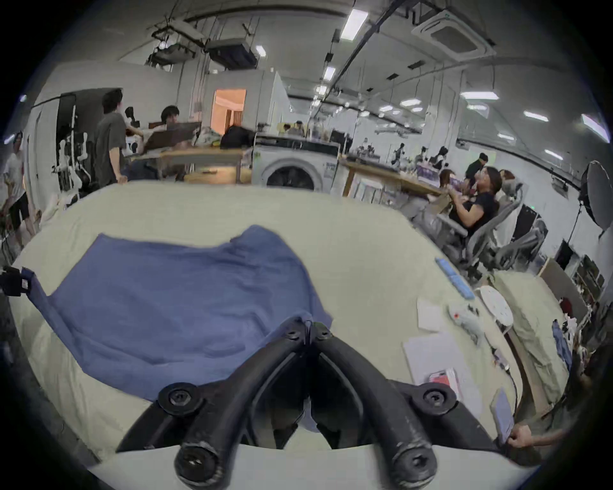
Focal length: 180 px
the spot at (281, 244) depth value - 16.5 inches
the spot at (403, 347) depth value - 10.4 inches
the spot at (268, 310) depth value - 11.5 inches
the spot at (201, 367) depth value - 7.3 inches
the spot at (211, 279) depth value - 12.6 inches
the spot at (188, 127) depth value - 41.9 inches
